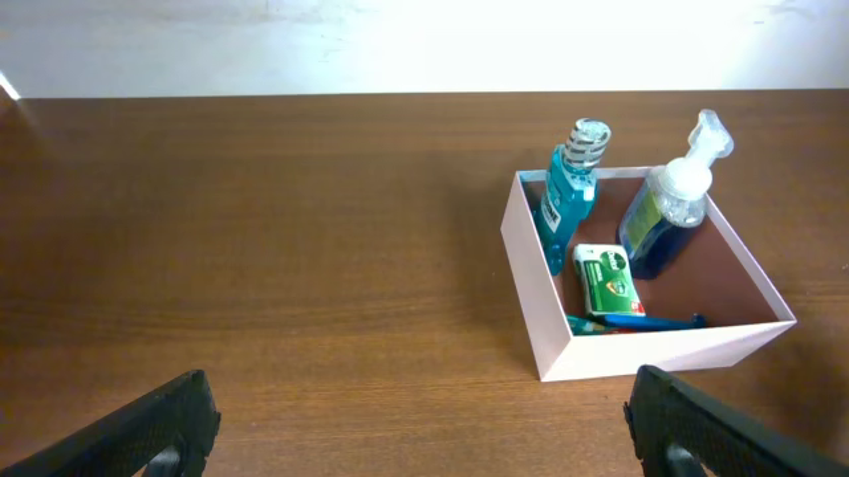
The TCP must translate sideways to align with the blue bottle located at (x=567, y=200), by 12.6 centimeters to the right.
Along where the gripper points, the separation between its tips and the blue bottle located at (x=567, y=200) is 29.0 centimeters.
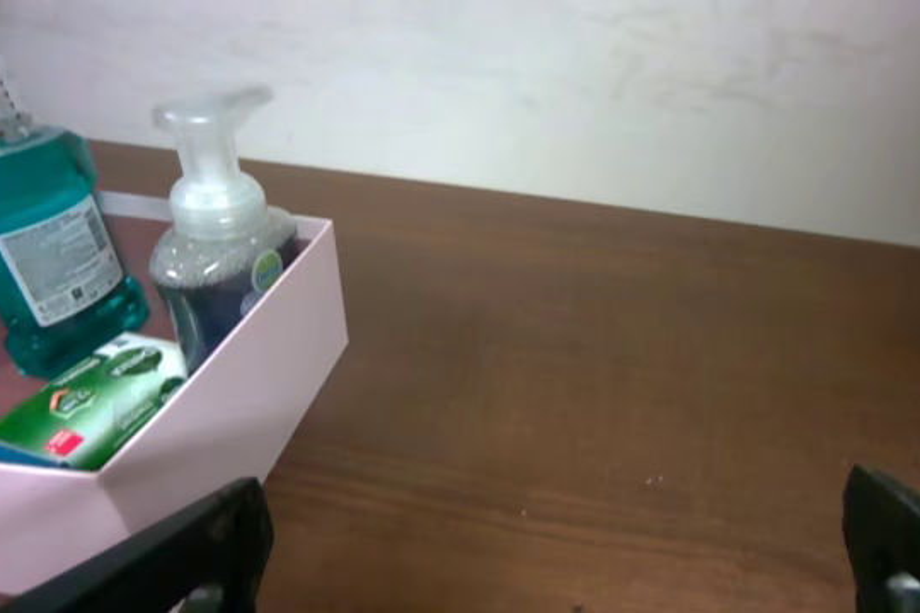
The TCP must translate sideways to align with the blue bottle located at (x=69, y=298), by 26.5 centimeters to the left.
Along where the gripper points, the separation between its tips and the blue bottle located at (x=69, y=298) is 20.9 centimeters.
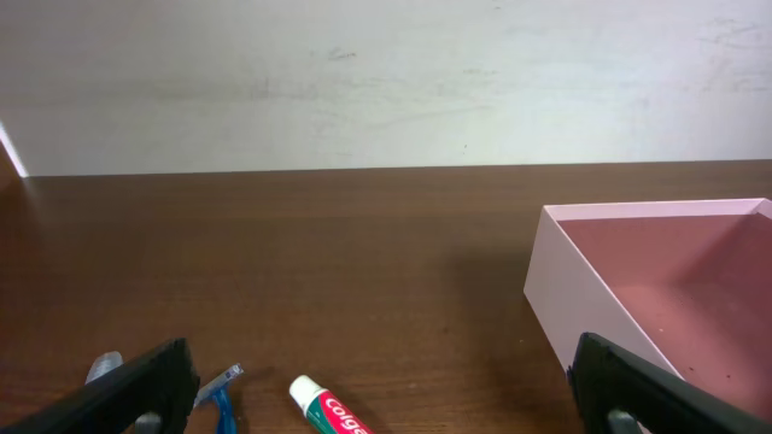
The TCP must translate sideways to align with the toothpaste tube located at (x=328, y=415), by 3.5 centimeters to the left.
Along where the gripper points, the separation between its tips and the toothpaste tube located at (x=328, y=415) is 9.1 centimeters.
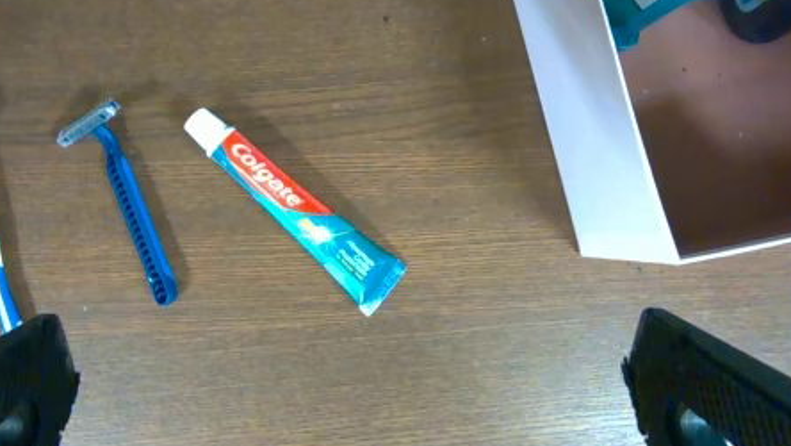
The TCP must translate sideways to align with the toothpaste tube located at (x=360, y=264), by 0.3 centimeters to the right.
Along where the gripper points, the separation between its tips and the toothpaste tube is 18.2 centimeters.
